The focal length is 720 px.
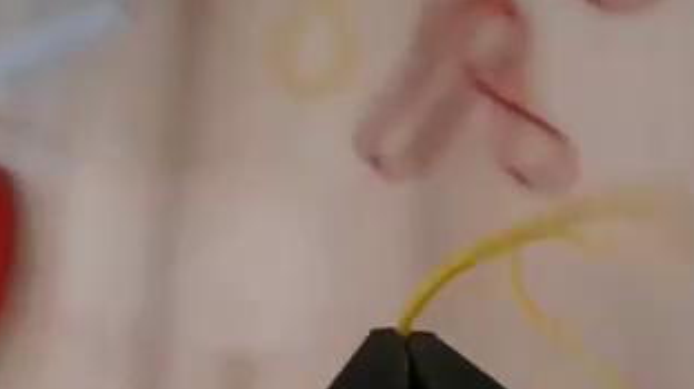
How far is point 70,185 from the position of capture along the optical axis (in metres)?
0.373

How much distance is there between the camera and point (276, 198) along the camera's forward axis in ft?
0.956

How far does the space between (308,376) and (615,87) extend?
14.2cm

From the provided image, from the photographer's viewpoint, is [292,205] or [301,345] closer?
[301,345]

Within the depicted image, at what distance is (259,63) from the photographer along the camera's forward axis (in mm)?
321

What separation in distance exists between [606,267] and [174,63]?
9.08 inches

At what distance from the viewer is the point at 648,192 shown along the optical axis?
8.35 inches

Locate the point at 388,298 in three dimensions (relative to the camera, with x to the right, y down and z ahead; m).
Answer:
(0.014, 0.036, 0.249)

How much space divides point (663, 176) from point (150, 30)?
0.869 feet

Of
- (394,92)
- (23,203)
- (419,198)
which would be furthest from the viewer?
(23,203)

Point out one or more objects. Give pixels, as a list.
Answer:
- thin yellow rubber band (506,238)

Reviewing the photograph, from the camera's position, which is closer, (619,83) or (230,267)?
(619,83)

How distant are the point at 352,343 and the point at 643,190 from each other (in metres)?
0.108

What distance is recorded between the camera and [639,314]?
0.663 feet

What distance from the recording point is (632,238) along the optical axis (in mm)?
210

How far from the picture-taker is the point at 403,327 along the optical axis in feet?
0.793

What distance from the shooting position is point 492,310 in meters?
0.226

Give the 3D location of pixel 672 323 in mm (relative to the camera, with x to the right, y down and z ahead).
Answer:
(90, 36, 197)
